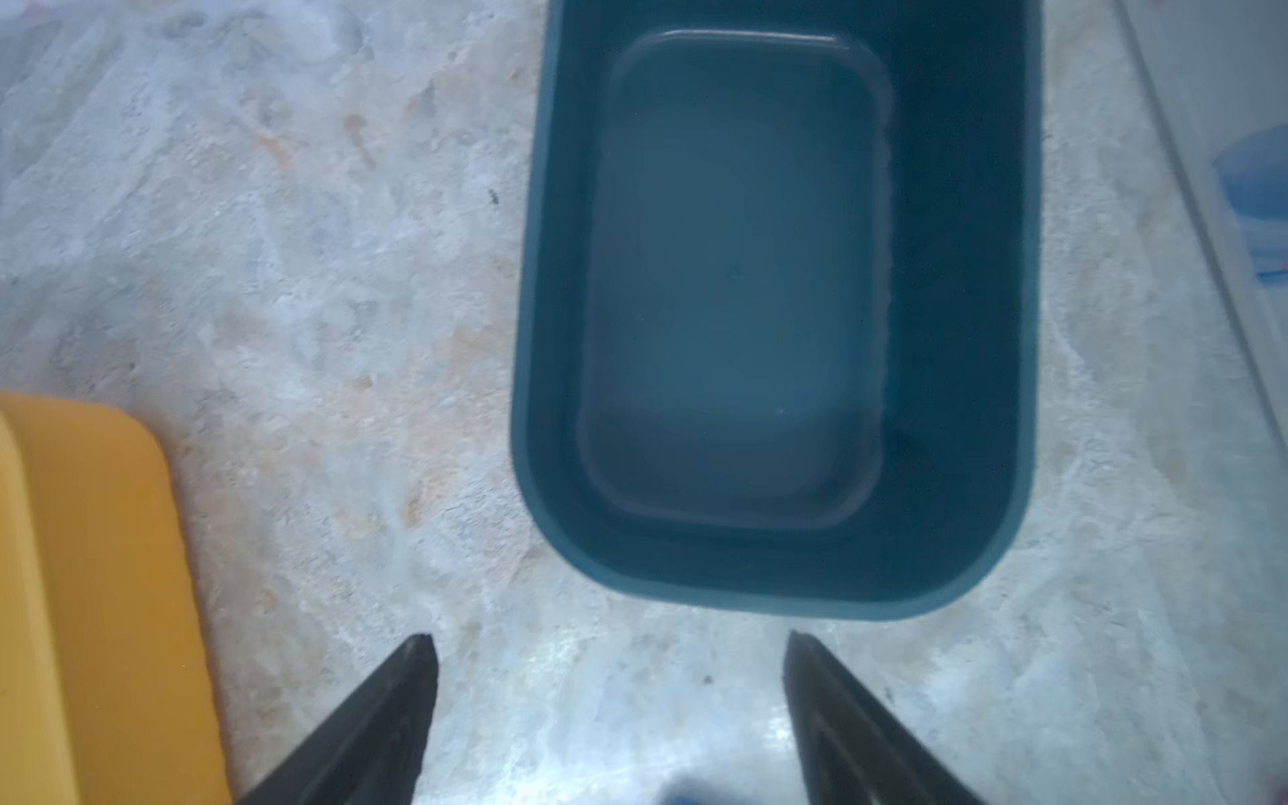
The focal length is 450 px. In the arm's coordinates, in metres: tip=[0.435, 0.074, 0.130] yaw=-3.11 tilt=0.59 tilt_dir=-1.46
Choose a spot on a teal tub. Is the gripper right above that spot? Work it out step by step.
Teal tub: pixel (732, 278)
Where the gripper would land: (615, 592)
Error right in the image ~ 0.054 m
Error up in the image ~ 0.117 m
Image right, in the arm's axes = (cos(yaw), sin(yaw)) = (cos(-3.11), sin(-3.11)) = (-1.000, -0.032)
Image up, in the arm's axes = (-sin(yaw), cos(yaw)) = (0.032, -1.000)
Move = error right * image right + error up * image up = 0.054 * (-1.000, -0.032) + 0.117 * (0.032, -1.000) = (-0.050, -0.119) m
New position = tip + move = (0.435, 0.074) + (-0.050, -0.119) = (0.385, -0.045) m
Length of the move = sqrt((-0.050)**2 + (-0.119)**2) = 0.129 m
Lined up (within 0.02 m)? 0.129 >= 0.02, so no
